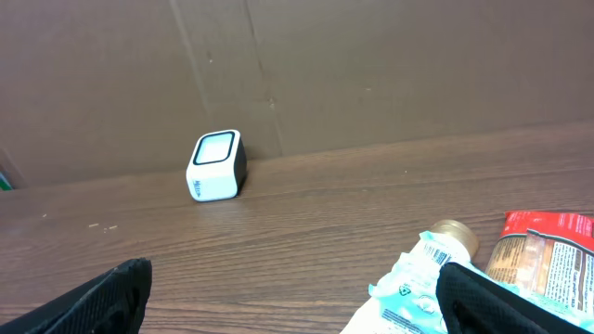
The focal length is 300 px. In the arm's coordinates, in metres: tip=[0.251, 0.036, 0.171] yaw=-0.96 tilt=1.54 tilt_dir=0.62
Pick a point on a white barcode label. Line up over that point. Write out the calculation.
White barcode label: at (438, 255)
Where the gripper would land: below the picture
Error right in the picture ≈ 0.094 m
Error up in the picture ≈ 0.117 m
Picture right, in the arm's axes = (cos(yaw), sin(yaw)) = (cos(-0.96), sin(-0.96)) = (0.574, -0.819)
Picture up, in the arm's axes = (-sin(yaw), cos(yaw)) = (0.819, 0.574)
Move = error right × picture right + error up × picture up = 0.094 × (0.574, -0.819) + 0.117 × (0.819, 0.574) = (0.150, -0.010) m
New position = tip + move = (0.251, 0.036) + (0.150, -0.010) = (0.401, 0.026) m
Length of the move = √(0.150² + (-0.010)²) = 0.150 m
Lined up before moving (within 0.02 m)? 0.150 ≥ 0.02, so no
